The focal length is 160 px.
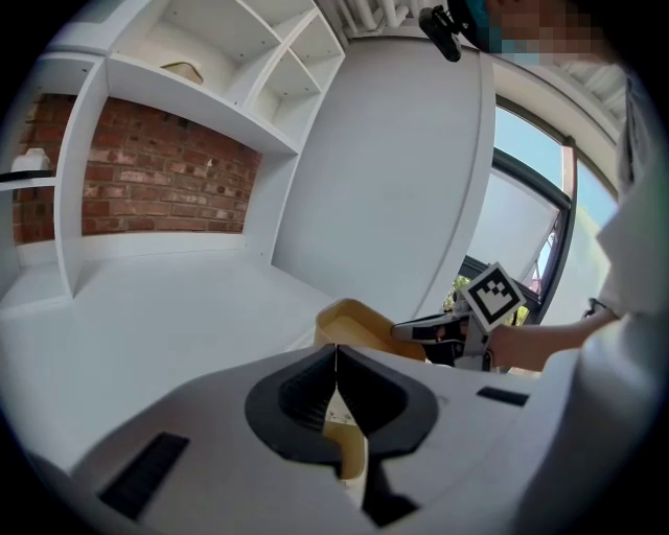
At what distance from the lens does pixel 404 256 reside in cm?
80.8

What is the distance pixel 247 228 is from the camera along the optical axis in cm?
75.5

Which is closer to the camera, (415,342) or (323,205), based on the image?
(415,342)

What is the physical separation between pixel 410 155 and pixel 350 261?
702mm

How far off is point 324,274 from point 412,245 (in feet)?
1.778

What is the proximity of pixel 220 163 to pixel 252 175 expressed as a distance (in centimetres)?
20.8

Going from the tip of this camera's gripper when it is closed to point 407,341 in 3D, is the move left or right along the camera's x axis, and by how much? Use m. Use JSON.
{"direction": "right", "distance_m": 0.106}

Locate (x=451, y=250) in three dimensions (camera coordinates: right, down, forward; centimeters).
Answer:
(60.8, -8.0, 71.4)

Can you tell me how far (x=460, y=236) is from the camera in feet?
2.253

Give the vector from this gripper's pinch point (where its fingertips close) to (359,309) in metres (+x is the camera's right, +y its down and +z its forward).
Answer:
(0.037, 0.029, 0.175)

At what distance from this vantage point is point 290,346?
0.355m

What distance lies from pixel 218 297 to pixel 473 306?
1.769 ft

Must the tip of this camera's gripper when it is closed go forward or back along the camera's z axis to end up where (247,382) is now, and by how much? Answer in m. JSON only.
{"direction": "back", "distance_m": 0.059}

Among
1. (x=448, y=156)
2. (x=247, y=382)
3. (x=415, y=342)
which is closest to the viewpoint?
(x=247, y=382)

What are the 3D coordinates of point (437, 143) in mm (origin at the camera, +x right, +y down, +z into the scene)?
(569, -676, 652)

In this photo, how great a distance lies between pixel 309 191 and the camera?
38.09 inches

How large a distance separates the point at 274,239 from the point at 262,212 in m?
0.150

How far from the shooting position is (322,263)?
0.986 metres

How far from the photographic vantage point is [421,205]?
0.743 m

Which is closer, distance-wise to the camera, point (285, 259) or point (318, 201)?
point (318, 201)

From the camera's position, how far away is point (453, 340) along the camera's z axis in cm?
17.9

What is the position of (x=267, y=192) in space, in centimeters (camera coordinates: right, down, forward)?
(-32.0, -34.6, 67.7)

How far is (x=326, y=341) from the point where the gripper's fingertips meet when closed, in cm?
9.3

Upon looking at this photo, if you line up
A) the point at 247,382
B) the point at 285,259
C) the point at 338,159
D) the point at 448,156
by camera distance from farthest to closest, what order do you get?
the point at 285,259, the point at 338,159, the point at 448,156, the point at 247,382

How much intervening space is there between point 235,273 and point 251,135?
21.15 inches

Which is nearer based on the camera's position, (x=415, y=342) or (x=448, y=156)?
(x=415, y=342)

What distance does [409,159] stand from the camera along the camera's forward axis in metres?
0.728
